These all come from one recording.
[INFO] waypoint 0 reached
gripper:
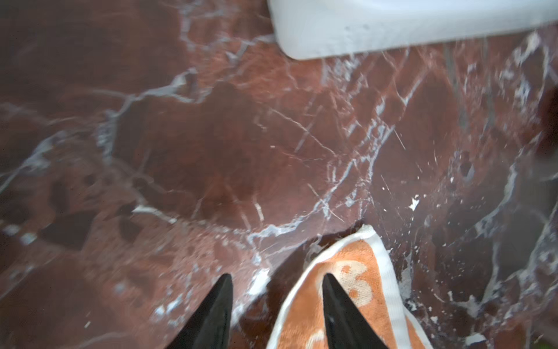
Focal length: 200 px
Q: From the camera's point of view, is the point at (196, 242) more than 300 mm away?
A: no
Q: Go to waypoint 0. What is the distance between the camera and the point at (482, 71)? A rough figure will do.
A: 207 mm
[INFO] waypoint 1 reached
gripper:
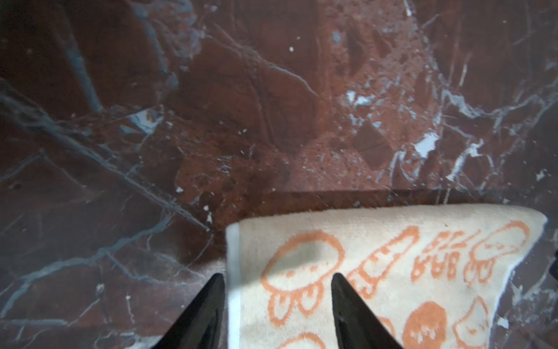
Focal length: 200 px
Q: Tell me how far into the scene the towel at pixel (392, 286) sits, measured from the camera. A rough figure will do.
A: 144 mm
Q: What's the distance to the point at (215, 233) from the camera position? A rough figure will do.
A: 107 mm
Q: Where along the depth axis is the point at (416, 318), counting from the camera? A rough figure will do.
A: 158 mm
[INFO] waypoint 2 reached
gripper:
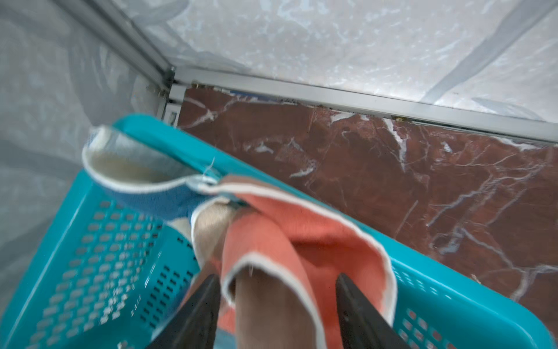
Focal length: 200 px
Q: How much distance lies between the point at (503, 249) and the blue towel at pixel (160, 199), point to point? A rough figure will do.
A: 363 mm
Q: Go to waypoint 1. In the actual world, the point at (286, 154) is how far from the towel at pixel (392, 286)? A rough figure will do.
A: 124 mm
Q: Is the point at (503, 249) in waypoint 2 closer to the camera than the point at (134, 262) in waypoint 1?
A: no
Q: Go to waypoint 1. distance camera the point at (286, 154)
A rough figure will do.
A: 111 mm
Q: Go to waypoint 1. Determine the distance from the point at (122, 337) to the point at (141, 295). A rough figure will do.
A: 24 mm
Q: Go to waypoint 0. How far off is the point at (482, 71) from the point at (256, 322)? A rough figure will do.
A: 318 mm
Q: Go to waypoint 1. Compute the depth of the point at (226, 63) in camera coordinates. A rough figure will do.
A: 94 mm
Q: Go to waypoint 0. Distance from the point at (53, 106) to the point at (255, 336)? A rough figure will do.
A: 201 mm
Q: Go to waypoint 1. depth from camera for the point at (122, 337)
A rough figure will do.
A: 103 mm
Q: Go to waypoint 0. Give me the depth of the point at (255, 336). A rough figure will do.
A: 152 mm
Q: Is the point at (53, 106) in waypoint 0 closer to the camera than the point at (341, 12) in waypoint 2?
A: yes
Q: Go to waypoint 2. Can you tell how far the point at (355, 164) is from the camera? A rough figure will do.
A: 245 mm
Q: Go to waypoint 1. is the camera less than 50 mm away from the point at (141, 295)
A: no
